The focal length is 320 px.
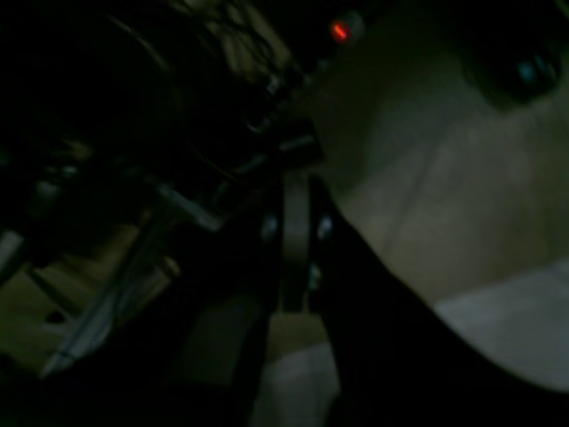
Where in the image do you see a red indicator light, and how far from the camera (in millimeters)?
[339, 31], 613 millimeters

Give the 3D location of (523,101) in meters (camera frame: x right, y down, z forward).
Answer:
(0.552, -0.258, 0.733)

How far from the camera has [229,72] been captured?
2.540 ft

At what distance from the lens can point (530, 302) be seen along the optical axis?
992 mm

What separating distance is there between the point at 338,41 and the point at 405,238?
25.75 inches

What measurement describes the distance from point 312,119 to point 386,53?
0.230 m

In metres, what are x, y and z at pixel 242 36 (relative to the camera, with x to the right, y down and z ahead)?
(-0.093, -0.395, 0.722)

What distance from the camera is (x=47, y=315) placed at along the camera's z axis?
59.55 inches

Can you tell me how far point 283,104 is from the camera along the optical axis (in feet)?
2.334

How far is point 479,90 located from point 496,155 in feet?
0.611

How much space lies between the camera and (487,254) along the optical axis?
3.377 ft

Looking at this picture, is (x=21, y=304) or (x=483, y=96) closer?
(x=483, y=96)

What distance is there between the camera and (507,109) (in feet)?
2.483

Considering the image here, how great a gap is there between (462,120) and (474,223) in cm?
34.1

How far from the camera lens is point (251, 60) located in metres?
0.748

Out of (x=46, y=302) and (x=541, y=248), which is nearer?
(x=541, y=248)

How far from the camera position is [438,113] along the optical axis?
786 mm

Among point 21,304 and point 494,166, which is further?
point 21,304
